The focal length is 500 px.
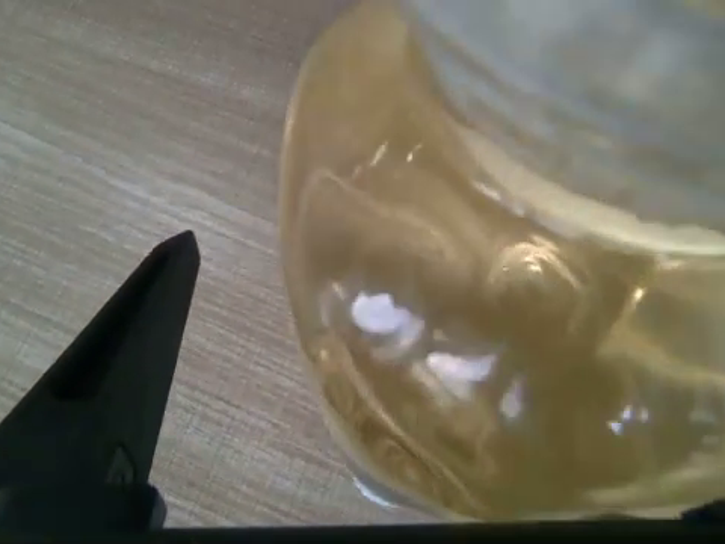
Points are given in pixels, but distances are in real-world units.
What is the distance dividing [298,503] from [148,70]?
18.3 cm

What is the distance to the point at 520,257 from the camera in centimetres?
18.5

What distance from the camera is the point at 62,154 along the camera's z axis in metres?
0.192

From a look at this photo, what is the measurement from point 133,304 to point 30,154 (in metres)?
0.144

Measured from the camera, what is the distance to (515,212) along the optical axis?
0.190m

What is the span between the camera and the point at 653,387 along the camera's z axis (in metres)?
0.171

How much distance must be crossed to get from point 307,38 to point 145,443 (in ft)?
0.605

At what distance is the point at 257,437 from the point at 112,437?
0.290 feet

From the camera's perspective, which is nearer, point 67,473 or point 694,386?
point 67,473

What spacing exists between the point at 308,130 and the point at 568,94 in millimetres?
108

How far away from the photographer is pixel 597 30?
214 millimetres

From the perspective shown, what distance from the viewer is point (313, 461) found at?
159 mm

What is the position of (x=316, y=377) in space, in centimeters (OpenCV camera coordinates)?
(-1.6, 3.6, 16.7)

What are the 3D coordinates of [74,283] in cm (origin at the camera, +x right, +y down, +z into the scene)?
(-10.5, 0.4, 17.5)

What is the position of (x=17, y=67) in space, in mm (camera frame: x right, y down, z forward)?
(-150, -89, 206)

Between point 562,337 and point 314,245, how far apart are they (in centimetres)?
9.4

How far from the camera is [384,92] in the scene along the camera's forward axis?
203mm

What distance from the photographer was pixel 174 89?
0.204 meters

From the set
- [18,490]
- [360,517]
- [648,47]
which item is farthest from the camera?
[648,47]

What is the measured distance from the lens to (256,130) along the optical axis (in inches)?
7.81

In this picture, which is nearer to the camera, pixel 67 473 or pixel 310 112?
pixel 67 473

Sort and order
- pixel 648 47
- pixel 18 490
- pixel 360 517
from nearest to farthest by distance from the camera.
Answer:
pixel 18 490
pixel 360 517
pixel 648 47
